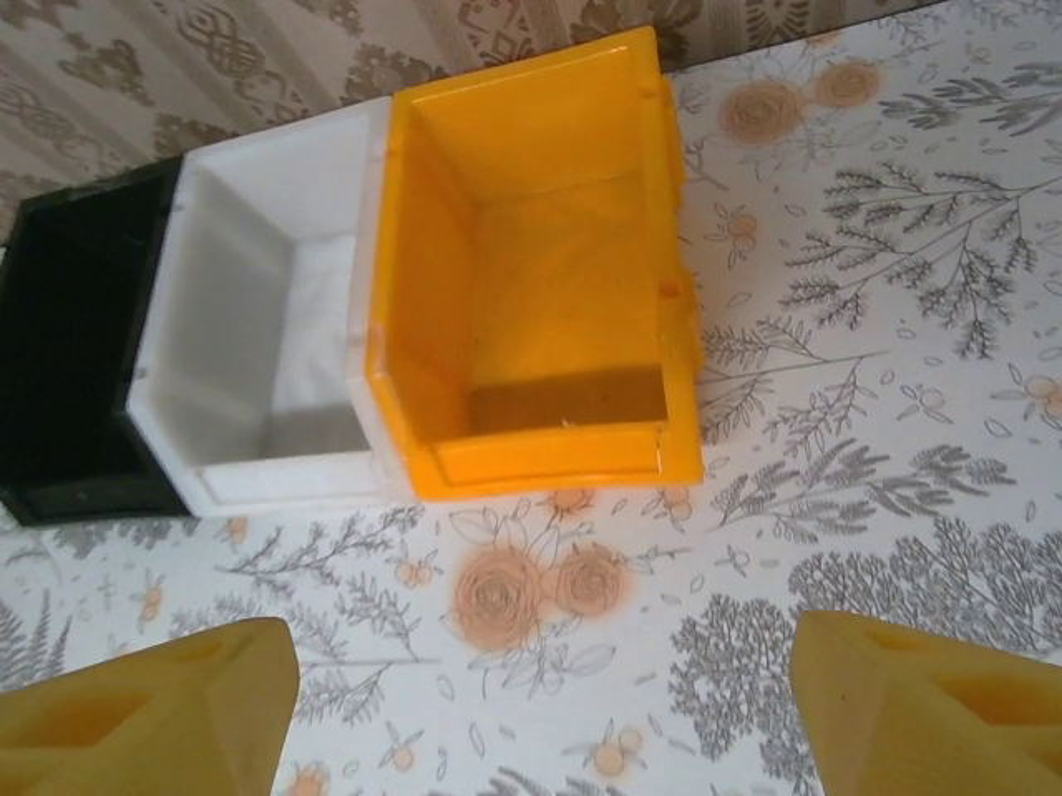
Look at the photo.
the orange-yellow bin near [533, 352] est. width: 119 millimeters
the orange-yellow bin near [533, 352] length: 182 millimeters
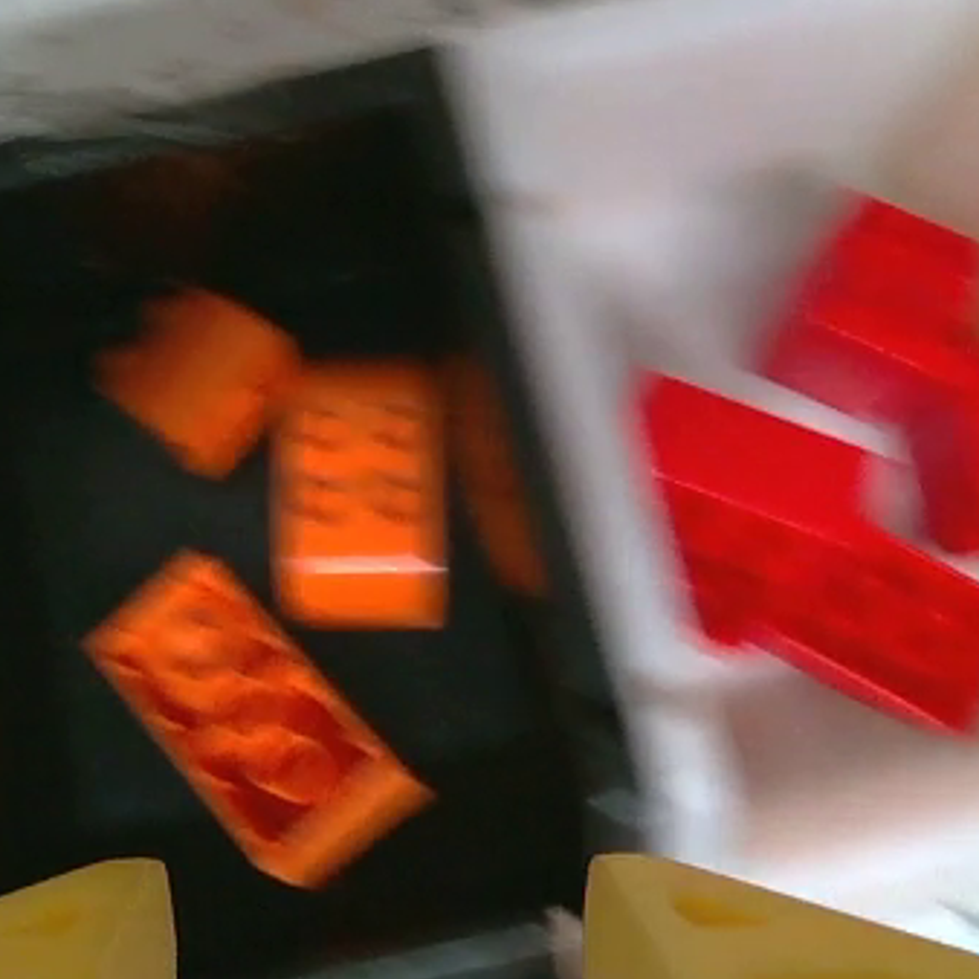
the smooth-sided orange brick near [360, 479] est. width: 37 millimeters
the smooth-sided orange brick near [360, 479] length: 58 millimeters
